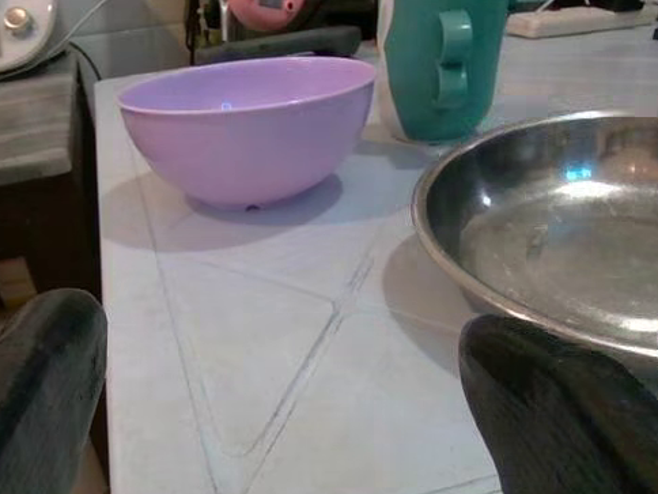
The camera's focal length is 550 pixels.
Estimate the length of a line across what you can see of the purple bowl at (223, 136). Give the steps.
Physical size ≈ 11.6 cm
Endpoints: (139, 149), (365, 116)
Size in the image = sqrt((365 - 139)^2 + (149 - 116)^2) = 228 px
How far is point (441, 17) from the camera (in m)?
0.310
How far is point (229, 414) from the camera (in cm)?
17.7
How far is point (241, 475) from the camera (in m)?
0.156
